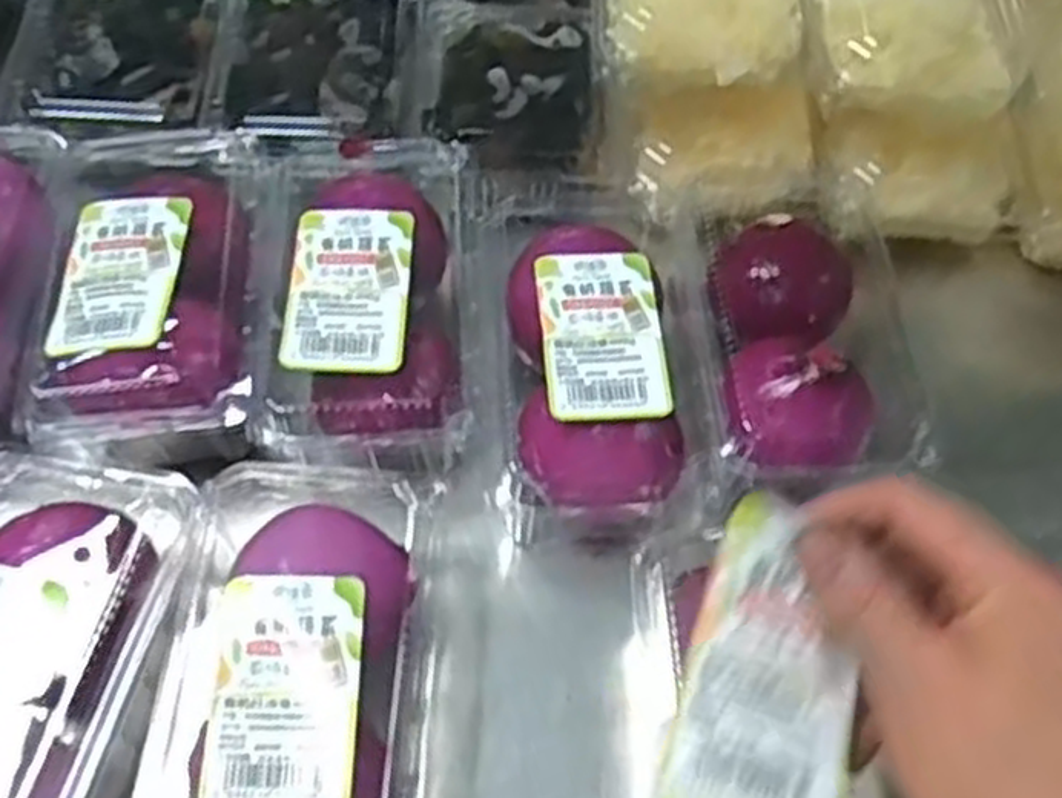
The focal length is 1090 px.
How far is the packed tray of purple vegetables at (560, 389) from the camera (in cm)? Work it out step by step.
Edges: (573, 183), (609, 541)
Real size ≈ 17.8 cm
Size in pixels = sqrt((609 - 573)^2 + (541 - 183)^2) = 360 px
Distance = focal length * real size / size in pixels = 1090 * 17.8 / 360 = 53.9 cm
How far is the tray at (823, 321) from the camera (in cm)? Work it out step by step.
Edges: (818, 196), (816, 480)
Real size ≈ 14.3 cm
Size in pixels = sqrt((818 - 816)^2 + (480 - 196)^2) = 284 px
Distance = focal length * real size / size in pixels = 1090 * 14.3 / 284 = 54.9 cm
